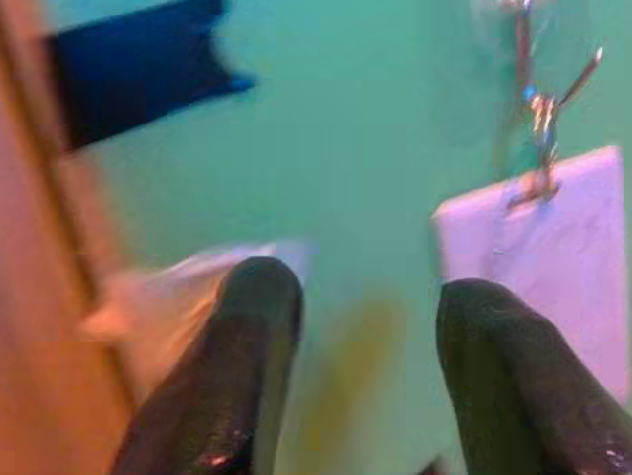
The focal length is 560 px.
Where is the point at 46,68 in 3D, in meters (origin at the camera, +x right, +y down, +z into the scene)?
(-0.044, -0.027, 0.090)

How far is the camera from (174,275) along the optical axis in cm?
10.6

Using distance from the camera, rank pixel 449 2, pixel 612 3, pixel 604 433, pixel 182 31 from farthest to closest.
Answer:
pixel 612 3 → pixel 449 2 → pixel 182 31 → pixel 604 433

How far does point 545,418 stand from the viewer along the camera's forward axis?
2.44 inches

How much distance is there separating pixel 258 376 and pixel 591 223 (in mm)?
126

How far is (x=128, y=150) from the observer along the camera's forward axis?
9.7cm

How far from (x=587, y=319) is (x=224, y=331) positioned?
0.433 feet

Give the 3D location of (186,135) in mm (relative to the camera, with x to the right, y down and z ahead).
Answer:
(-23, -19, 100)

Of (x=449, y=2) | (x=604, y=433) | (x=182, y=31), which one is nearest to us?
(x=604, y=433)

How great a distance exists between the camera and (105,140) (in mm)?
95

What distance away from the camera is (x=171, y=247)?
0.10 metres

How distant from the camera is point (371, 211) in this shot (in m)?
0.12

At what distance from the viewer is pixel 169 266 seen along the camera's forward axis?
105mm

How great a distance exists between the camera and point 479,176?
133 mm

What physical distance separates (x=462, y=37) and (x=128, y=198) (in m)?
0.08

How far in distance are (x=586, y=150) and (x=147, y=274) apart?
118 millimetres

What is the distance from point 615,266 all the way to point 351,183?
0.327 ft

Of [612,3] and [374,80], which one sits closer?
[374,80]

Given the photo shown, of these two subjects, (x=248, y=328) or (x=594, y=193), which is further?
(x=594, y=193)

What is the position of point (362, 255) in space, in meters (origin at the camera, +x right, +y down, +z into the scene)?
(0.010, 0.004, 0.123)

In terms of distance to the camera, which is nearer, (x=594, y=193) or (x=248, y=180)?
(x=248, y=180)

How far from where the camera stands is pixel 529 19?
0.13 meters

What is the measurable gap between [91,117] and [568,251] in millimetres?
128
